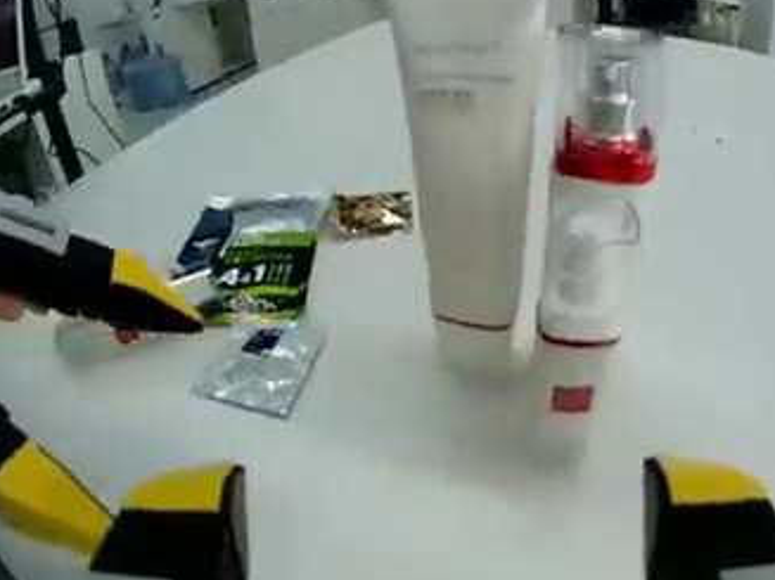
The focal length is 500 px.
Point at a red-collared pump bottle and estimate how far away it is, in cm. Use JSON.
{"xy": [610, 65], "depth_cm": 15.2}
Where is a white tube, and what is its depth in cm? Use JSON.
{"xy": [468, 29], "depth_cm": 15.9}
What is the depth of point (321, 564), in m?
0.167
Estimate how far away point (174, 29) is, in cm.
297.9
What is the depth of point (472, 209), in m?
0.195
